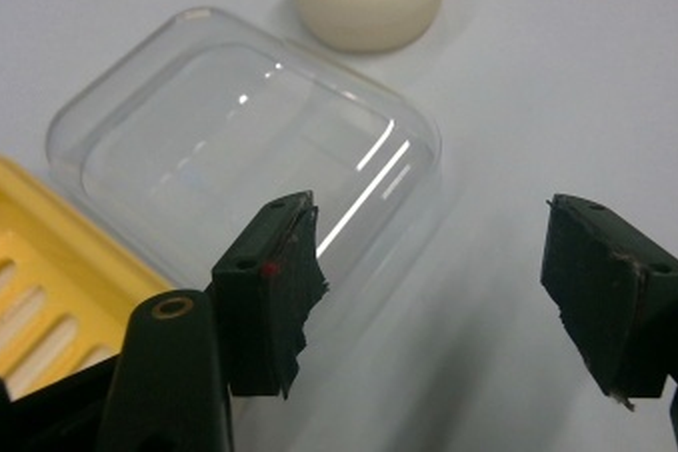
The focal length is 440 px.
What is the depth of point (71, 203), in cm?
17.0
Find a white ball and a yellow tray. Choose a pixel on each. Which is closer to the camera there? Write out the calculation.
White ball: pixel (367, 11), depth ≈ 16.7 cm
Yellow tray: pixel (61, 285), depth ≈ 14.6 cm
Comparison: 14.6 < 16.7
Closer: yellow tray
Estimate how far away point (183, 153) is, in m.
0.18
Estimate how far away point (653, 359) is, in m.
0.07
